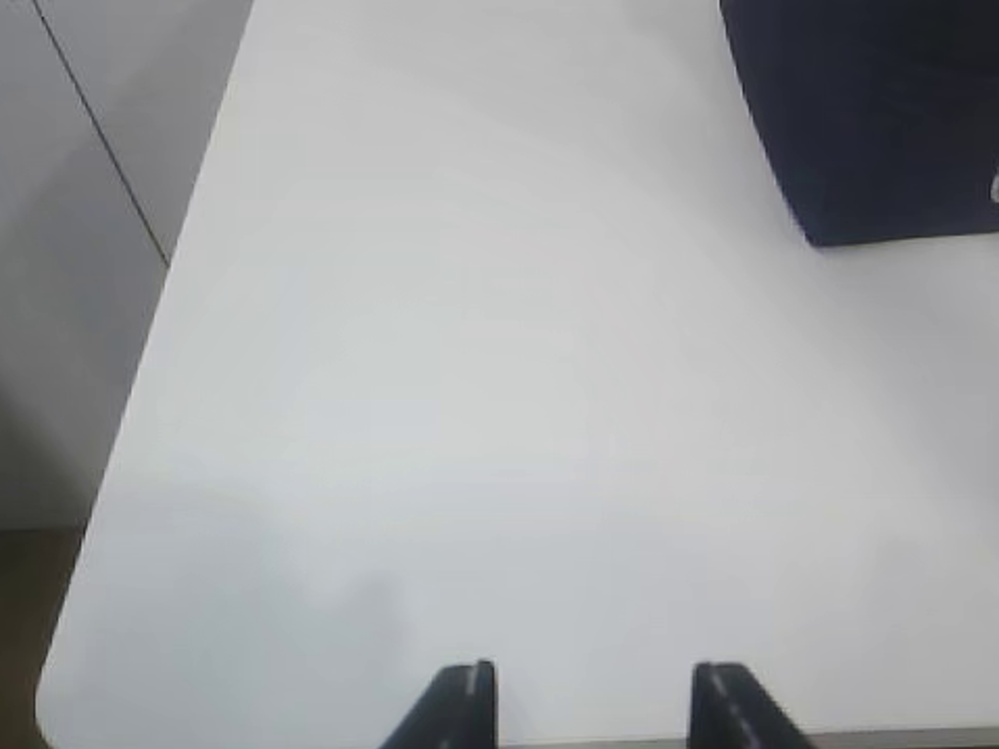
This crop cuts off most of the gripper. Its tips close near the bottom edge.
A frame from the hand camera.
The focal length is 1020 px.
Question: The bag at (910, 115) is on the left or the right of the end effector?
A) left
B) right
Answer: B

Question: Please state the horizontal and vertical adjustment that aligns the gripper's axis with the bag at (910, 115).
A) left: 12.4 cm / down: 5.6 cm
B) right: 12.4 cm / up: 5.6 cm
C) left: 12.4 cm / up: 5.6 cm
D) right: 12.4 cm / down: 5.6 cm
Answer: B

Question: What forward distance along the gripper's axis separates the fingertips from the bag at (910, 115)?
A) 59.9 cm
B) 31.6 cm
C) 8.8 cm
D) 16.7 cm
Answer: B

